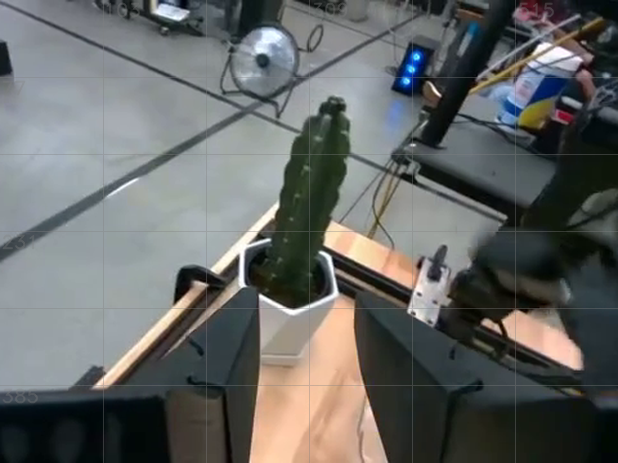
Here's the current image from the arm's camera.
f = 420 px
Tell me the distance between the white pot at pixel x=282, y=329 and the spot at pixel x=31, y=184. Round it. 2.0 m
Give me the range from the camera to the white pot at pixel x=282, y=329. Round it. 0.5 m
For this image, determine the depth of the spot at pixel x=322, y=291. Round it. 0.6 m
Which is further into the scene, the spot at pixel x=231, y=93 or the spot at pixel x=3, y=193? The spot at pixel x=231, y=93
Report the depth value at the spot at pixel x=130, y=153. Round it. 2.4 m
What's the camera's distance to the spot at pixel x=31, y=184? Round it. 1.9 m
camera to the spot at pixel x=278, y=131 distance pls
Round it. 3.0 m
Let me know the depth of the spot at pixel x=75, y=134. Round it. 2.4 m
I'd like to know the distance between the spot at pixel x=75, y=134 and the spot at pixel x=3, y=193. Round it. 0.6 m
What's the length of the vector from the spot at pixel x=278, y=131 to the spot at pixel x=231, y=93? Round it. 0.6 m
